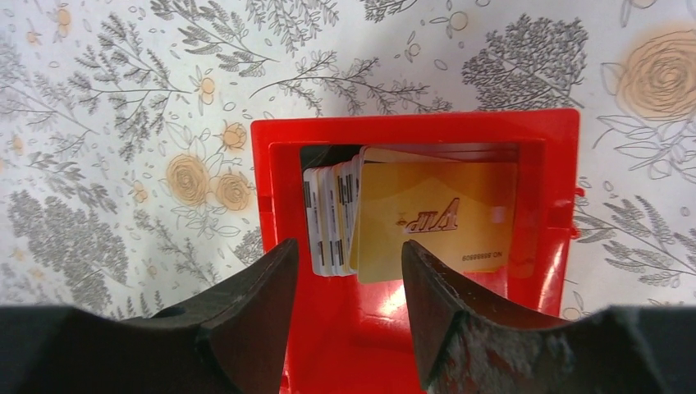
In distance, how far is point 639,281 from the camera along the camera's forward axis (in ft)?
0.594

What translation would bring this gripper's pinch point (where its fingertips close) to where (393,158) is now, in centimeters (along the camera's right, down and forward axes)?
(1.9, -3.6, 0.1)

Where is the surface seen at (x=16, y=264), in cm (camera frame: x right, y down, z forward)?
(-34.4, 6.5, 36.1)

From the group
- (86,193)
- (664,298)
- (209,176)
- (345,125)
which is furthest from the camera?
(86,193)

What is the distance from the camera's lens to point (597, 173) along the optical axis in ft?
0.579

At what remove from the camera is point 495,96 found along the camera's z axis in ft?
0.601

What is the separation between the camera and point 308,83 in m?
0.215

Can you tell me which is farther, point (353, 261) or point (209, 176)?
point (209, 176)

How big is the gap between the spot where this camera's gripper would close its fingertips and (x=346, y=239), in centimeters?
1.7

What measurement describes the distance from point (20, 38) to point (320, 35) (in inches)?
10.41

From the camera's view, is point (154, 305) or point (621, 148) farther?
point (154, 305)

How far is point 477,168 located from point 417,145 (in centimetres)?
3.4

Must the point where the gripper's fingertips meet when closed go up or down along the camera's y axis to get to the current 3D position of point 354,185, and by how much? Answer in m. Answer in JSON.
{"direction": "up", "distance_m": 0.025}

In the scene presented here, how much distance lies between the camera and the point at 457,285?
0.093m

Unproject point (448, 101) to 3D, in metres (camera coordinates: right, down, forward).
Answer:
(0.052, -0.054, 0.191)

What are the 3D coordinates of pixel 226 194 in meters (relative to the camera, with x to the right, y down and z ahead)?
(-0.090, -0.004, 0.254)

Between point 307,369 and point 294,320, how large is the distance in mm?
39

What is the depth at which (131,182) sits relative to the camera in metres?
0.281

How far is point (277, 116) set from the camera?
226 mm

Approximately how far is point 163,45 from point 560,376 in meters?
0.283

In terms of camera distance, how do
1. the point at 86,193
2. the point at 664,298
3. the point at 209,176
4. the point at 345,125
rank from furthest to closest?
1. the point at 86,193
2. the point at 209,176
3. the point at 664,298
4. the point at 345,125

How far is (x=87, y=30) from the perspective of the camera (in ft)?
0.854

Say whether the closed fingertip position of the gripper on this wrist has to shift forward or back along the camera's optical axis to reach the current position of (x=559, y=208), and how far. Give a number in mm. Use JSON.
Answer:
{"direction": "back", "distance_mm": 32}

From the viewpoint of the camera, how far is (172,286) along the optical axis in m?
0.293

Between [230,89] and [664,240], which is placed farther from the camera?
[230,89]

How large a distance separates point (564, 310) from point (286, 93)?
20.6cm

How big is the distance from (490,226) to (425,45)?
10.1 centimetres
